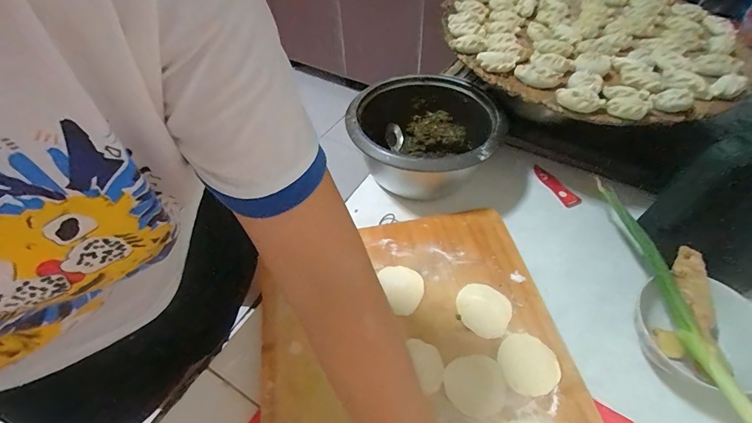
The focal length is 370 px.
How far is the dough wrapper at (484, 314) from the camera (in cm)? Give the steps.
Endpoints: (456, 311), (512, 311)
Actual span ≈ 7.3 cm
Span in the image = 512 − 456 = 56 px
Distance from the camera = focal length × actual span / span in the image = 370 × 7.3 / 56 = 48.2 cm
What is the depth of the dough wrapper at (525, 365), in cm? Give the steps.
Endpoints: (499, 365), (559, 365)
Actual span ≈ 7.2 cm
Span in the image = 559 − 499 = 60 px
Distance from the camera = focal length × actual span / span in the image = 370 × 7.2 / 60 = 44.4 cm
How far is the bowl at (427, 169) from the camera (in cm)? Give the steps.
Endpoints: (345, 127), (507, 127)
Actual span ≈ 28.7 cm
Span in the image = 507 − 345 = 162 px
Distance from the camera = focal length × actual span / span in the image = 370 × 28.7 / 162 = 65.5 cm
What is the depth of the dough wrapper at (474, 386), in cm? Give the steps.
Endpoints: (476, 354), (477, 418)
Actual span ≈ 7.4 cm
Span in the image = √((477 − 476)² + (418 − 354)²) = 64 px
Distance from the camera = focal length × actual span / span in the image = 370 × 7.4 / 64 = 42.8 cm
